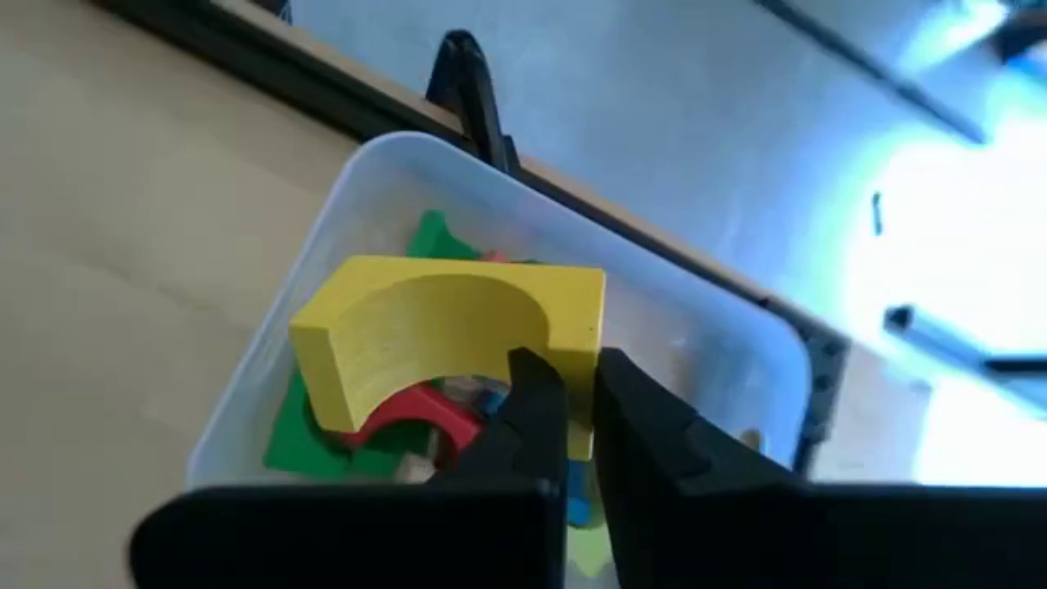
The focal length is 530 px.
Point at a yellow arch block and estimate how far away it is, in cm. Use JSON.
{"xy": [409, 319], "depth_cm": 12.1}
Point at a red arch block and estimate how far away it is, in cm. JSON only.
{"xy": [419, 403], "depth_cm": 18.5}
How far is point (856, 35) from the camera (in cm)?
164.8
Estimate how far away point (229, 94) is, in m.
0.240
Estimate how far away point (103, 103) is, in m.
0.225
